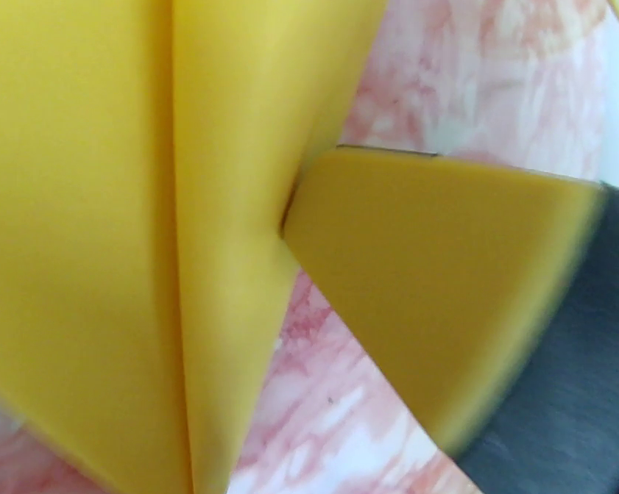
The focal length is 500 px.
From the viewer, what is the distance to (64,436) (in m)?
0.06

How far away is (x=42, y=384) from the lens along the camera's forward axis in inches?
2.30

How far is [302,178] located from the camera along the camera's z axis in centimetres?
8.3

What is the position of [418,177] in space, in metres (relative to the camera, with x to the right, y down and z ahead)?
(0.014, -0.009, 0.061)

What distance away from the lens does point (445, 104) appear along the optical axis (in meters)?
0.13

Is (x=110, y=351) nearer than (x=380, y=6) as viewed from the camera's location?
Yes

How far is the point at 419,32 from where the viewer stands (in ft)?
0.37

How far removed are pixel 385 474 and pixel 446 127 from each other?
0.12 metres

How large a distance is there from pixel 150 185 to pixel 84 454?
43 millimetres

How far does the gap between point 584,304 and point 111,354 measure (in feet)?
0.20

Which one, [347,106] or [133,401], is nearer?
[133,401]

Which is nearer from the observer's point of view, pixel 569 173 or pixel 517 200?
pixel 517 200

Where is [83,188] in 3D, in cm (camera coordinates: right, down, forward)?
(-2.8, -0.8, 5.8)

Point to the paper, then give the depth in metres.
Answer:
(4, 151), 0.048 metres

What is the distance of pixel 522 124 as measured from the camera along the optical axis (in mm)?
196

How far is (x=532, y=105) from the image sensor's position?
0.20 m

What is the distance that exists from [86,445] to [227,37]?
0.07 metres

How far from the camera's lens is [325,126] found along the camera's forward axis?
0.289 ft
